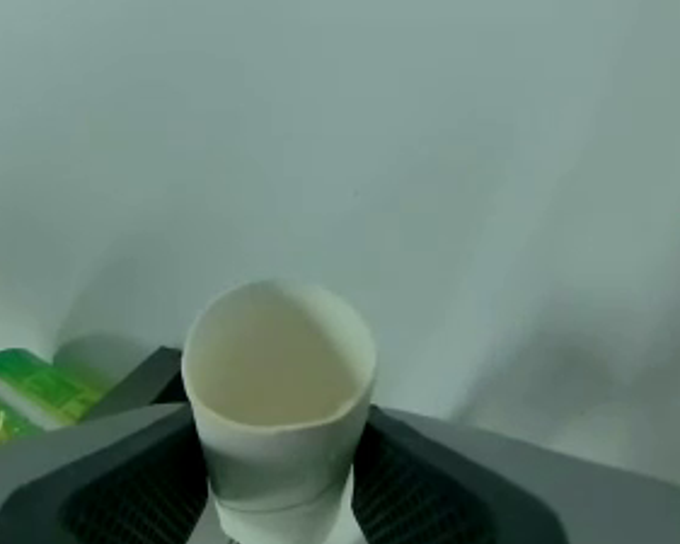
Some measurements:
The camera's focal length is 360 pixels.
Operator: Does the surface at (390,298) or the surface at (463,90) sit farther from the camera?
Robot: the surface at (390,298)
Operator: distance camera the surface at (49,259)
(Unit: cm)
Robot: 19.7 cm
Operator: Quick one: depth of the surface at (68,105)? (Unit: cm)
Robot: 16.4 cm
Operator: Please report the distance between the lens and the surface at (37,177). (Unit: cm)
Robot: 18.0 cm
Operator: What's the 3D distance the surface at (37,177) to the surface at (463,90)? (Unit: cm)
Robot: 25.5 cm
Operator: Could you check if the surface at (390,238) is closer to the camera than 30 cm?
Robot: yep
